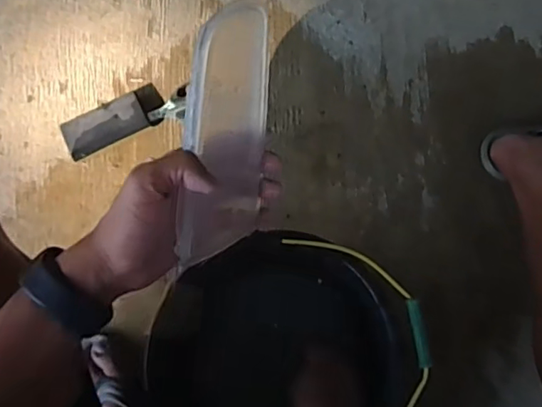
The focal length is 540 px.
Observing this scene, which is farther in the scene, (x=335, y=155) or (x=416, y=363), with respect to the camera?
(x=335, y=155)

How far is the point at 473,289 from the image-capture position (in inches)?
32.45

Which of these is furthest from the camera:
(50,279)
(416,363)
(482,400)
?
(482,400)

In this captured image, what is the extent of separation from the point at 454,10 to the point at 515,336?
1.822 ft

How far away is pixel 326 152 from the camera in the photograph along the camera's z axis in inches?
34.18

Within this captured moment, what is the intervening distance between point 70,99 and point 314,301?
1.778 feet

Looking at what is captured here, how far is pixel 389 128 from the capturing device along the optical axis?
88.4 cm

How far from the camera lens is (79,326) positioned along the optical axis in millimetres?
392

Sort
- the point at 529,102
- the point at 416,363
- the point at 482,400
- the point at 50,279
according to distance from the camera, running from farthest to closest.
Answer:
the point at 529,102 > the point at 482,400 > the point at 416,363 > the point at 50,279

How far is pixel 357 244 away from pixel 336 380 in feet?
0.877

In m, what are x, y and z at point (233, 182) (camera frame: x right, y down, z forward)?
(-0.030, -0.017, 0.441)

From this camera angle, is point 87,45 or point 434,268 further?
point 87,45

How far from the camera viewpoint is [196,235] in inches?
16.30

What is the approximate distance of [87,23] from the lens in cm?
95.0

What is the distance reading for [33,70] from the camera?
933mm

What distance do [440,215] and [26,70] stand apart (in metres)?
0.732

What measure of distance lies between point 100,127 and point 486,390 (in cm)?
71.0

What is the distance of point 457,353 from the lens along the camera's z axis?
32.38 inches

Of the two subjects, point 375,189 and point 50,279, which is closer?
point 50,279

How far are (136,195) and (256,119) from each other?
124mm

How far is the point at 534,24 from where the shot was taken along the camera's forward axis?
0.930 meters

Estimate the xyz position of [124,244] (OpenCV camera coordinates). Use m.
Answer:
(-0.098, 0.027, 0.369)

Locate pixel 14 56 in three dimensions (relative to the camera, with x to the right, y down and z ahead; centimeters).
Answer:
(-43.9, -25.2, 93.9)
